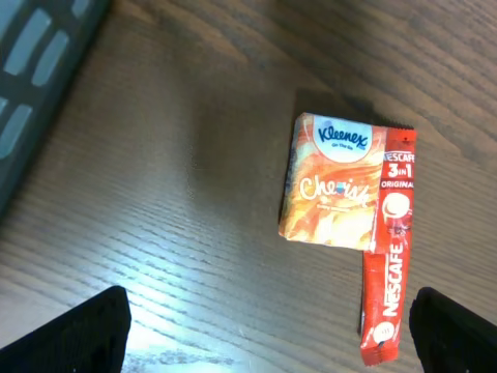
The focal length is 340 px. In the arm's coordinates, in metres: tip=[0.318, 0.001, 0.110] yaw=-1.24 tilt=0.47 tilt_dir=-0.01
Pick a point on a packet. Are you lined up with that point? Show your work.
Packet: pixel (346, 210)
Where the gripper would land: (233, 236)
Gap right in the image ~ 0.062 m
Gap up in the image ~ 0.020 m
Image right, in the arm's axes = (cos(yaw), sin(yaw)) = (cos(-1.24), sin(-1.24)) = (0.325, -0.946)
Image up, in the arm's axes = (-sin(yaw), cos(yaw)) = (0.946, 0.325)
Move = gap right * image right + gap up * image up = 0.062 * (0.325, -0.946) + 0.020 * (0.946, 0.325) = (0.039, -0.052) m
Target = tip + move = (0.318, 0.001) + (0.039, -0.052) = (0.357, -0.051) m
Distance to move = sqrt(0.039**2 + (-0.052)**2) = 0.065 m
Lined up (within 0.02 m)? 0.065 >= 0.02, so no
